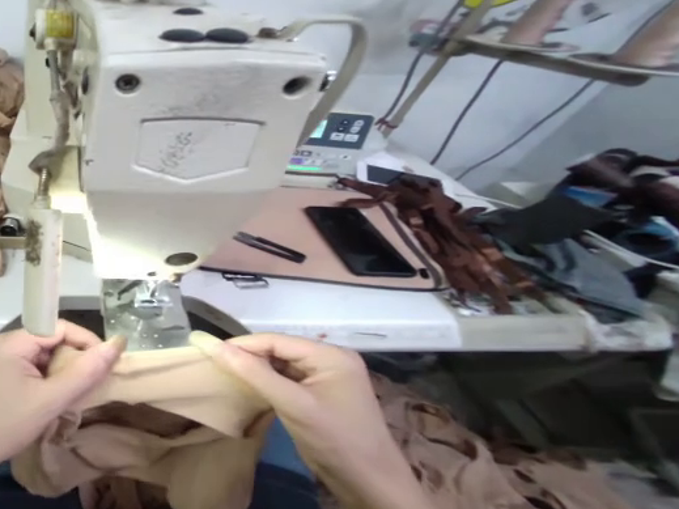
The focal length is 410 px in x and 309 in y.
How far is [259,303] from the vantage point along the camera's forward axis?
0.545 m

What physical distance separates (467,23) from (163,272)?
2.576ft

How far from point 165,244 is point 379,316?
0.409m

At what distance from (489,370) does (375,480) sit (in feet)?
4.431

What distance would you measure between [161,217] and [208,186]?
32 millimetres

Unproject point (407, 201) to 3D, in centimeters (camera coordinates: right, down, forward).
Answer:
(9.3, -10.6, 76.5)

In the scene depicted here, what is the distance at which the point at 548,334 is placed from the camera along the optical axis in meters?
0.693

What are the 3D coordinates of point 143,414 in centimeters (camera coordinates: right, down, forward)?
(-17.0, 21.3, 41.1)

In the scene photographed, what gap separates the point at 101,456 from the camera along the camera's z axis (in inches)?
15.59

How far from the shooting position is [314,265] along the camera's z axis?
605 millimetres

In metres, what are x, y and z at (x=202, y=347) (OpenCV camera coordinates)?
(-0.085, 0.091, 0.309)

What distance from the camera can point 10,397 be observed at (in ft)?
0.698

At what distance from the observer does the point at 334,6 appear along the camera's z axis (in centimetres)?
72.0

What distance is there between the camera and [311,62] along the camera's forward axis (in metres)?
0.153

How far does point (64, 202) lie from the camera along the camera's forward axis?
0.613 ft

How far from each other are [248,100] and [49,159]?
0.107 m

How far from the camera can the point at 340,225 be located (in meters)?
1.103

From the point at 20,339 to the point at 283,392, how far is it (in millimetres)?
169
